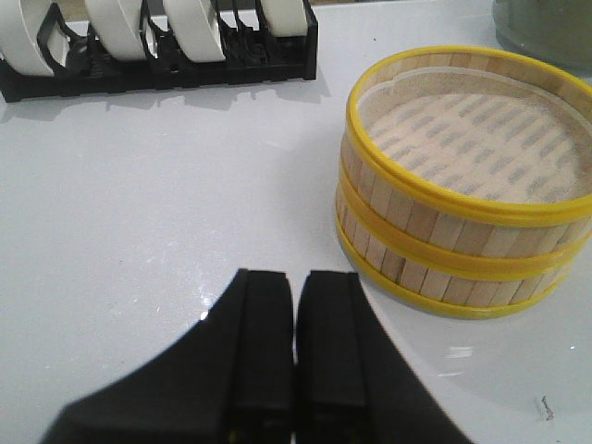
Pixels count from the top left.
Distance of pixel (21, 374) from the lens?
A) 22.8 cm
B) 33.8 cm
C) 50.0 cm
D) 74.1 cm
B
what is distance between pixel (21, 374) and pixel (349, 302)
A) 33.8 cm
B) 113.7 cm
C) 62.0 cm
A
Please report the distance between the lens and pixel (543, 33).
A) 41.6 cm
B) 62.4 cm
B
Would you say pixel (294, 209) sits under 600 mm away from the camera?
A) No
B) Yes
B
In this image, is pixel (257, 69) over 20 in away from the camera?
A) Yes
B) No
A
